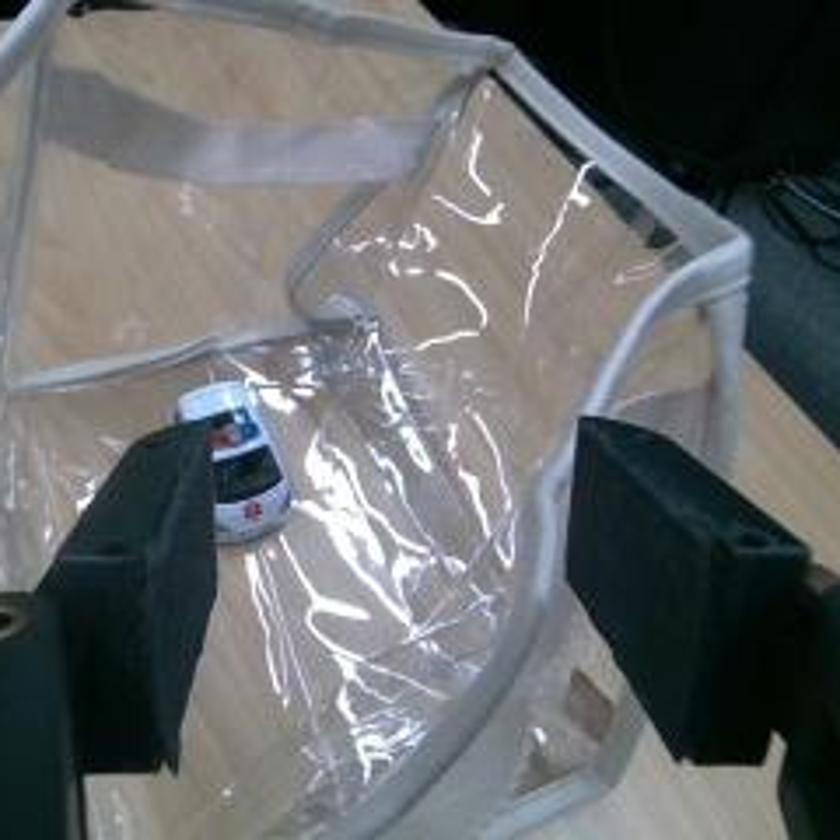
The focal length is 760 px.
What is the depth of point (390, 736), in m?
0.283
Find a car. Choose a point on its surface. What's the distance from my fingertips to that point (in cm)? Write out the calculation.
Where the fingertips would meet: at (390, 478), depth ≈ 11.2 cm
Car: at (253, 488), depth ≈ 30.4 cm
Ahead = object depth - fingertip depth = 30.4 - 11.2 = 19.2 cm
Right of the fingertips ≈ -3.9 cm
Down from the fingertips ≈ 1.8 cm
Total distance = √(ahead² + right² + down²) = √(19.2² + (-3.9)² + 1.8²) = 19.7 cm
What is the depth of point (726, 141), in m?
1.453
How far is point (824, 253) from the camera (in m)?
1.557
